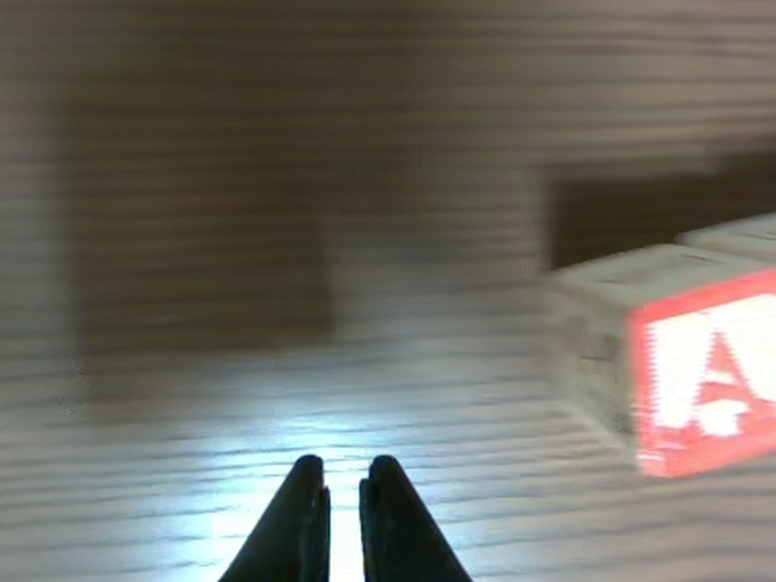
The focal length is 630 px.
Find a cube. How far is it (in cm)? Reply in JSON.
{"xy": [671, 310], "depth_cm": 9.6}
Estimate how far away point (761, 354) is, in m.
0.10
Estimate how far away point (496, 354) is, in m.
0.13
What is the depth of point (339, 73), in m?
0.11
